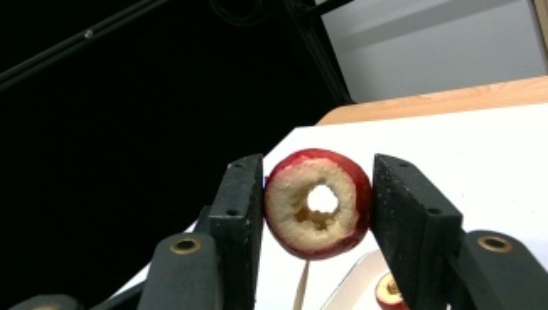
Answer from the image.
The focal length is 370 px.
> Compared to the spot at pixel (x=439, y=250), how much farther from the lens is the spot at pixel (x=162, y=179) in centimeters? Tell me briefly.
About 114.2cm further away.
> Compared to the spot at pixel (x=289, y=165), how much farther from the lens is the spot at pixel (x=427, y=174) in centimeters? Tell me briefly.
About 25.8cm further away.
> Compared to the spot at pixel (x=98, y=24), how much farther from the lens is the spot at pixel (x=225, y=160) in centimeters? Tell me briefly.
About 26.4cm further away.
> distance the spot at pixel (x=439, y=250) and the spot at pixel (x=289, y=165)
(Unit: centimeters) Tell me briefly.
Straight line: 3.7cm.
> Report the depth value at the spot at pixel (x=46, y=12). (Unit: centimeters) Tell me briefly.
99.7cm or so.
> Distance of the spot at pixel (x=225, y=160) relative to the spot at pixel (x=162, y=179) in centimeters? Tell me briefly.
About 23.0cm apart.
